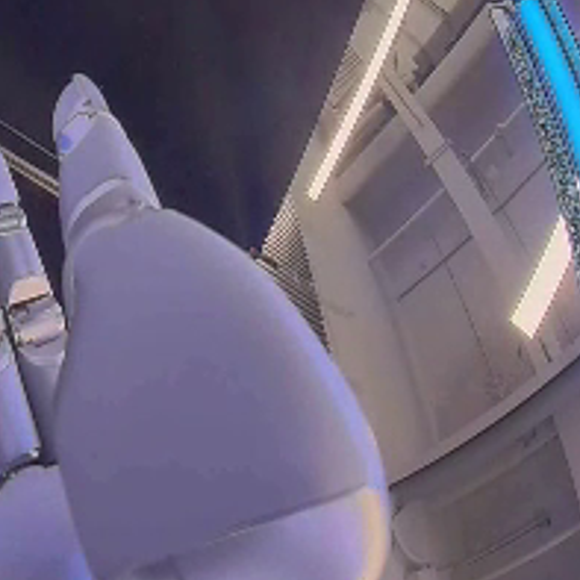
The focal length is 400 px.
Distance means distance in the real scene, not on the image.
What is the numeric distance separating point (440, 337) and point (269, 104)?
6.975 ft

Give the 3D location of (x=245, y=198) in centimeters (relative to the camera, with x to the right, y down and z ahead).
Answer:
(-15.5, -26.4, 144.5)

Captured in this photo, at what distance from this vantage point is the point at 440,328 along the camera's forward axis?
9.678 ft

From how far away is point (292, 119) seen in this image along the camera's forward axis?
1.410 m

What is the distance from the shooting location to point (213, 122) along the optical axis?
122.0cm

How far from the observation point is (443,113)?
3.066 metres

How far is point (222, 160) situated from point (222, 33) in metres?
0.341

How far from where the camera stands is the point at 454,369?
2.813m

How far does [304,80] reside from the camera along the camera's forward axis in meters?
1.367

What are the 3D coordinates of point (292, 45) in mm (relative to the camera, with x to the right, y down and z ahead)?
(46, -648, 1274)

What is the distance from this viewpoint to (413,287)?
3.123 m

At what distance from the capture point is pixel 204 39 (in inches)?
42.47

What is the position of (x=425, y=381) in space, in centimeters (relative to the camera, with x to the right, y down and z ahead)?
(98.4, 51.7, 289.7)

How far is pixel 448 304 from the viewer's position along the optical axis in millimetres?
2963
